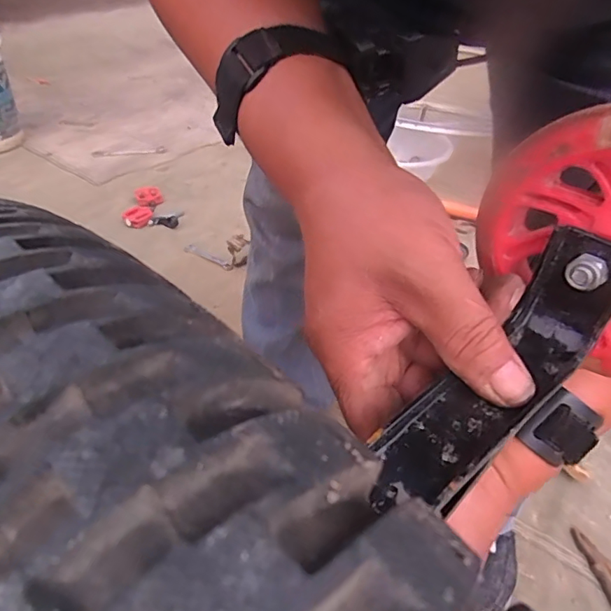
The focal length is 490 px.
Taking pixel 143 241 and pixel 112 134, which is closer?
pixel 143 241

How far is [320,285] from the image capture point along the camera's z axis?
0.206 meters

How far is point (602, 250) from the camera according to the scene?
196mm

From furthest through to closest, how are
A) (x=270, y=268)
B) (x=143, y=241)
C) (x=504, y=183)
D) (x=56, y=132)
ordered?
(x=56, y=132)
(x=143, y=241)
(x=270, y=268)
(x=504, y=183)

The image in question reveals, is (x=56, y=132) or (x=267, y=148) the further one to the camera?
(x=56, y=132)

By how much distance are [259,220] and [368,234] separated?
1.257 ft

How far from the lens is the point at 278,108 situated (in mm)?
230

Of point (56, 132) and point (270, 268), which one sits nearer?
point (270, 268)

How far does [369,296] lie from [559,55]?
0.329m

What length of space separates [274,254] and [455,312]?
0.399 metres

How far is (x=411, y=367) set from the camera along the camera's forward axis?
22.7cm

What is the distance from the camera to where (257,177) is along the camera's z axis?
0.538 metres

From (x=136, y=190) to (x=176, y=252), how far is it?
315mm

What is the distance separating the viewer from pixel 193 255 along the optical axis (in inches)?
49.66

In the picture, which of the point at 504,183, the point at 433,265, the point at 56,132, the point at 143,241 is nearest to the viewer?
the point at 433,265

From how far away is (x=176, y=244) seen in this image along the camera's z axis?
4.259 ft

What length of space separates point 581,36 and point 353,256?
0.334 metres

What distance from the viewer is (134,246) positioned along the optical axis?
1335 mm

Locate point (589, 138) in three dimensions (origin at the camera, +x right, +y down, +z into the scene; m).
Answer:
(0.102, -0.061, 0.192)

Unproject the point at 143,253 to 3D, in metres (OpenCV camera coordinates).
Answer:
(-0.452, -0.139, 1.313)

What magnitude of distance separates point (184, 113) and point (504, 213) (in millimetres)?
1849

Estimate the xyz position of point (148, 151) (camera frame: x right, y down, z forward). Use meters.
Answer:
(-0.555, -0.528, 1.673)

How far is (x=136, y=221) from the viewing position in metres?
1.313
